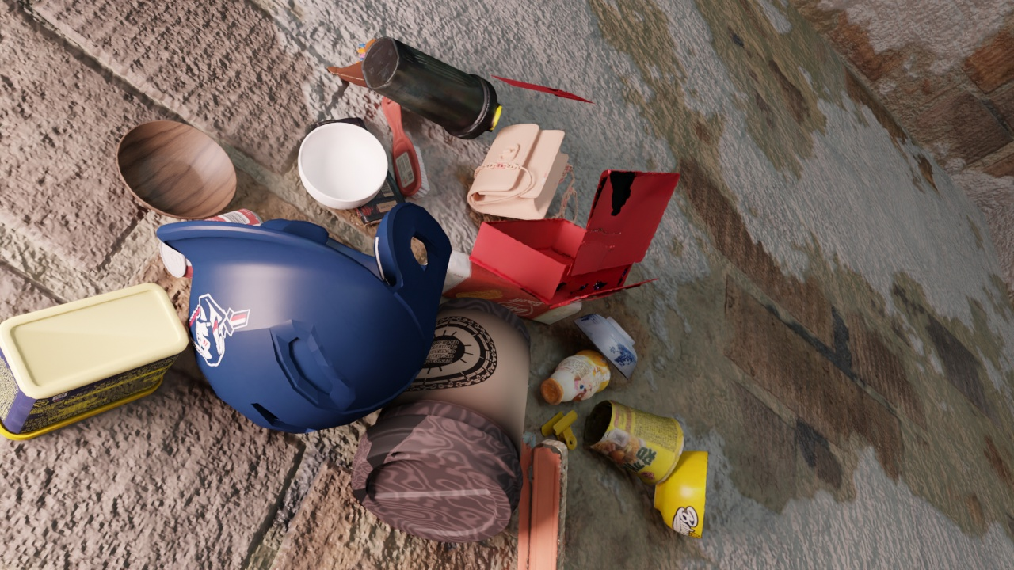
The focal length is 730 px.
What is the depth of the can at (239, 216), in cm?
75.4
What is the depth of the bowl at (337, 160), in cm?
89.0
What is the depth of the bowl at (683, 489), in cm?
101.1
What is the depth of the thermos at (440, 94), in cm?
102.1
